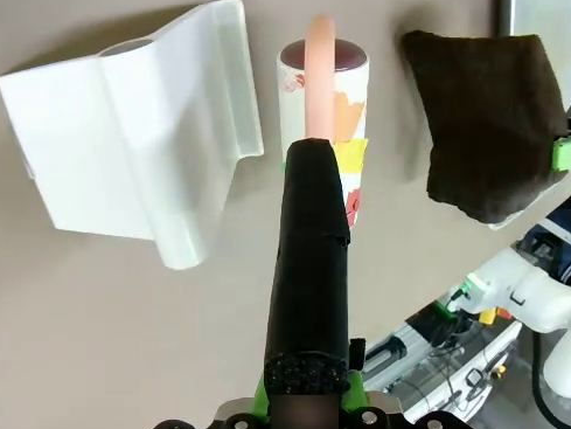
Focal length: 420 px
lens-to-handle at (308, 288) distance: 103 mm
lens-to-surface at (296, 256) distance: 112 mm
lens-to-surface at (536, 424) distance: 2634 mm
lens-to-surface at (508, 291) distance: 774 mm
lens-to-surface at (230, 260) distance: 336 mm
